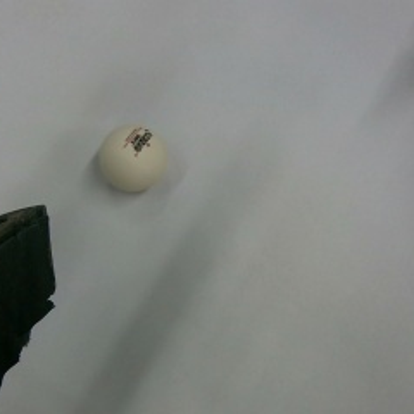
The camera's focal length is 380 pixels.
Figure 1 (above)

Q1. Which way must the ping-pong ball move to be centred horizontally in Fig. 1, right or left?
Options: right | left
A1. right

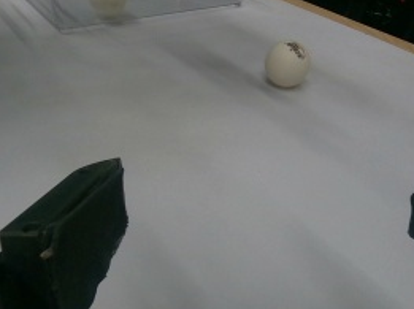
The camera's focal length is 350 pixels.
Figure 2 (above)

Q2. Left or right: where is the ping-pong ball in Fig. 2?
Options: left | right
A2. right

